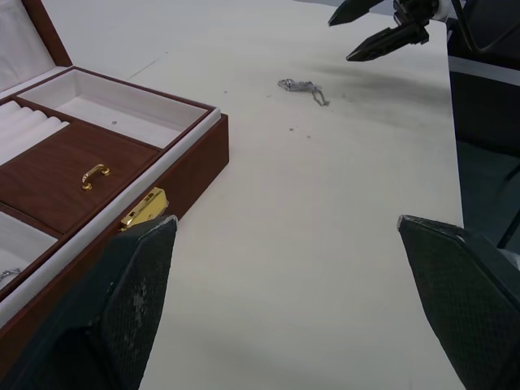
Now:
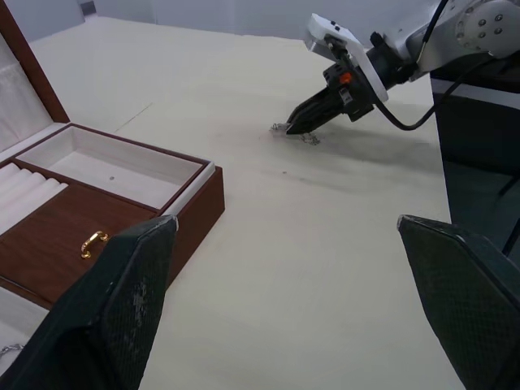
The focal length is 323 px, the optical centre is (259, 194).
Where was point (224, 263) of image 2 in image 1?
[227, 212]
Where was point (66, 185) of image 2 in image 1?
[67, 123]
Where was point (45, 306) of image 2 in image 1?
[45, 231]
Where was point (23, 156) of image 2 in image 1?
[25, 95]
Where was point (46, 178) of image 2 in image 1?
[48, 116]
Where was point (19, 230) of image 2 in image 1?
[20, 161]
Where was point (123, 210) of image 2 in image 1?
[126, 148]
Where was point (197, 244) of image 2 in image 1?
[199, 192]
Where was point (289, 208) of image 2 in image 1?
[295, 163]
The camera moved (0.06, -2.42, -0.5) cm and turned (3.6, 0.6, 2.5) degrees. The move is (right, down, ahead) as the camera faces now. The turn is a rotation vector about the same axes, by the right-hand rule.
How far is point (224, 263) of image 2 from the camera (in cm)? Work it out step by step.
Same point in image 1: (227, 212)
Lens distortion: small
Without the rotation = (227, 212) rotated by (-3.6, -0.6, -2.5) degrees = (225, 234)
Shift in y = 234 - 263 = -29 px
Pixels from centre = 234 - 194 = 40 px
Depth = (focal length * move down - pixels from centre * move ahead) / shift = (323 * (-2.42) - 40 * (-0.5)) / (-29) = (-781.66 - (-20)) / (-29) = -761.66 / (-29) = 26.3 cm
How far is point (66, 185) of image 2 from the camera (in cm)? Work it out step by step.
Same point in image 1: (67, 123)
Lens distortion: small
Without the rotation = (67, 123) rotated by (-3.6, -0.6, -2.5) degrees = (62, 152)
Shift in y = 152 - 185 = -33 px
Pixels from centre = 152 - 194 = -42 px
Depth = (focal length * move down - pixels from centre * move ahead) / shift = (323 * (-2.42) - (-42) * (-0.5)) / (-33) = (-781.66 - 21) / (-33) = -802.66 / (-33) = 24.3 cm
